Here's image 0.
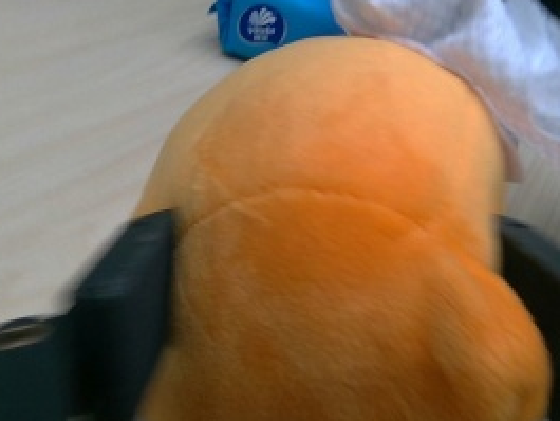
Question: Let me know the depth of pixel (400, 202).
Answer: 73 mm

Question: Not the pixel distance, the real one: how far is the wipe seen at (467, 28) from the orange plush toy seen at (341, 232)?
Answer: 71 mm

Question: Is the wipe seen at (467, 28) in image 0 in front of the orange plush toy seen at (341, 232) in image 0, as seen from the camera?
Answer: No

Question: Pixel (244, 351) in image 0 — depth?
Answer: 72 mm

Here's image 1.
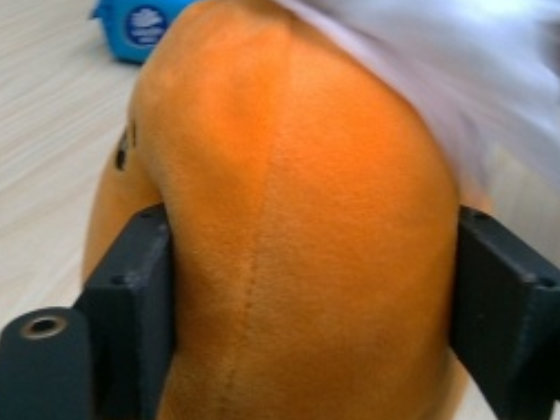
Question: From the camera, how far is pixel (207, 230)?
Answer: 79 mm

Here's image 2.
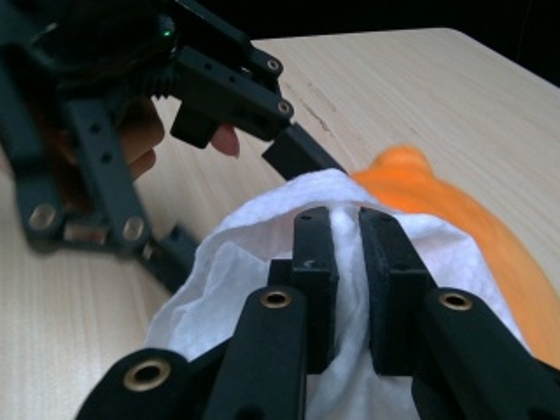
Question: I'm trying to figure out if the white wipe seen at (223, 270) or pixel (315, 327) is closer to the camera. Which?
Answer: Pixel (315, 327)

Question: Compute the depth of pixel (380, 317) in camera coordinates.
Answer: 74 mm

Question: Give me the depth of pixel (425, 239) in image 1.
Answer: 84 mm

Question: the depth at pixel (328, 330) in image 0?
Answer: 68 mm

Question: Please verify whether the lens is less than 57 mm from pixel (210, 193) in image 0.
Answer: No

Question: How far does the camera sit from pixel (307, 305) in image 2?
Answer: 68 mm

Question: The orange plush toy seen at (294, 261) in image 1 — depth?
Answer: 77 mm

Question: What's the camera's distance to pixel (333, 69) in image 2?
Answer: 433 mm

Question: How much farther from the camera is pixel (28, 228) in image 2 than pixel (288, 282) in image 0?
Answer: 37 mm

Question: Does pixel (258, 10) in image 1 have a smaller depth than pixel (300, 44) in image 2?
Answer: Yes

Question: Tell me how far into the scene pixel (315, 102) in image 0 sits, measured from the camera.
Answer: 83 mm

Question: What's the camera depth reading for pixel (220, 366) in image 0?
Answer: 74 mm

